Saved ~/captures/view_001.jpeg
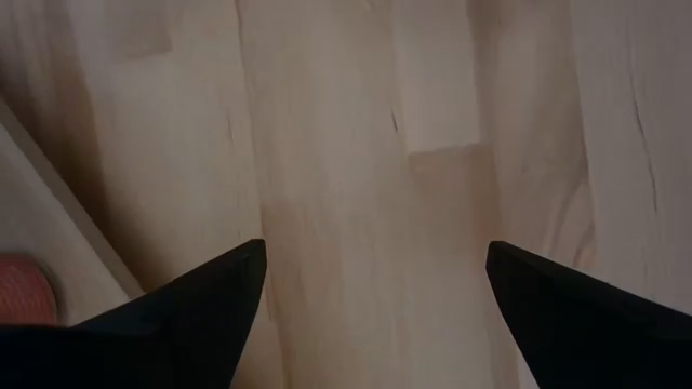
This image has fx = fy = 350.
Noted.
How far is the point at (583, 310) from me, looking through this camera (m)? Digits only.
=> 0.069
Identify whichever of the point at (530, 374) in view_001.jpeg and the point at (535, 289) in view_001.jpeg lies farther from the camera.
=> point at (530, 374) in view_001.jpeg
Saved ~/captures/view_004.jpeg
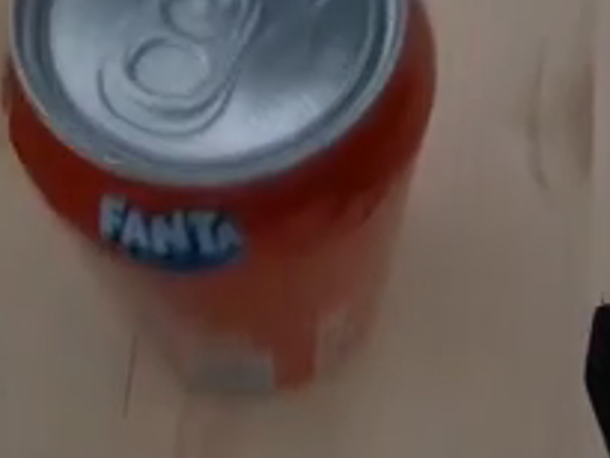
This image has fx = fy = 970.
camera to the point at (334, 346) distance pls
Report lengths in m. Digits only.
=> 0.213
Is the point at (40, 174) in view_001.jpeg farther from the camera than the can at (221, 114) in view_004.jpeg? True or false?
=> True.
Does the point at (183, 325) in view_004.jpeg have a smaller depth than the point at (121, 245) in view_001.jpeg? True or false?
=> True.
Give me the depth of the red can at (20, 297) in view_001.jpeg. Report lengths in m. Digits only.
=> 0.172
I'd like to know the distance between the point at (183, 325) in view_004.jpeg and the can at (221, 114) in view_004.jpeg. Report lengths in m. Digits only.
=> 0.053
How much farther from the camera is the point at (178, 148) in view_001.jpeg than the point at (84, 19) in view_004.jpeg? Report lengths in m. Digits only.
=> 0.096
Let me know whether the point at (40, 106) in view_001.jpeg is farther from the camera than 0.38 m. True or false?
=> False.
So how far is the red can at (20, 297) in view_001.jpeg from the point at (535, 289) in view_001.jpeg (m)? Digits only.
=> 0.228
